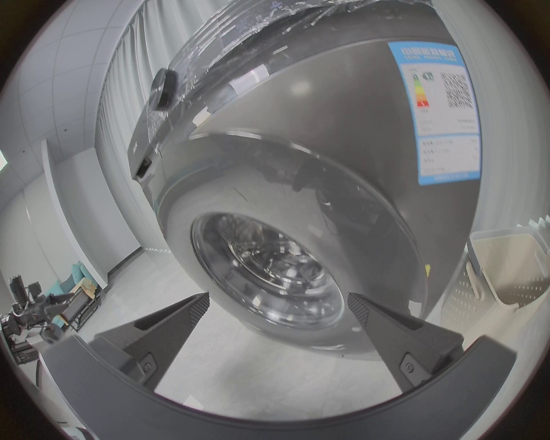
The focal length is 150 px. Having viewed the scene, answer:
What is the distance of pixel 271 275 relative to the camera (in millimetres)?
405

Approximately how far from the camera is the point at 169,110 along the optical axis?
0.135m

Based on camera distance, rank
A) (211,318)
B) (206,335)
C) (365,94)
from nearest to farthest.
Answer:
1. (365,94)
2. (206,335)
3. (211,318)

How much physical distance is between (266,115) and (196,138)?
3.73 inches

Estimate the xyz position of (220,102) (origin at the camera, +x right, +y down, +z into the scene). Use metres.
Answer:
(-0.052, -0.113, 0.115)

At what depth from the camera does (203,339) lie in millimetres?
599

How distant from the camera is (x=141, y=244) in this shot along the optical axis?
2.775 meters

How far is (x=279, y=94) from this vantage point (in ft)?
0.316

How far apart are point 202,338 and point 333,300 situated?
766 mm

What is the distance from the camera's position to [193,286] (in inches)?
41.21

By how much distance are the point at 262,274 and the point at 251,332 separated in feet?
1.368

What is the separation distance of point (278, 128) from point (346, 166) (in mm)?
65

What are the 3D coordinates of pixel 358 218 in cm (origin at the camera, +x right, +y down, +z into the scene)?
(7.9, -0.1, 12.8)

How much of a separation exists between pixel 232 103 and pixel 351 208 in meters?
0.147

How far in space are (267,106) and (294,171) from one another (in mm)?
61

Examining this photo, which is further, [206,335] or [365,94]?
[206,335]

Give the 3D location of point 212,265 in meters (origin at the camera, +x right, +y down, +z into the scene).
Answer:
(-0.152, 0.112, 0.336)

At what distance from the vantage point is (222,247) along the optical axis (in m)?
0.362

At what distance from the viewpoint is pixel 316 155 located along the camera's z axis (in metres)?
0.115

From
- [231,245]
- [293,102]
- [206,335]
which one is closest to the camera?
[293,102]

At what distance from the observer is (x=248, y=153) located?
0.456 feet

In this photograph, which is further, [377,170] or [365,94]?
[377,170]

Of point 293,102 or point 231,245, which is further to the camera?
point 231,245
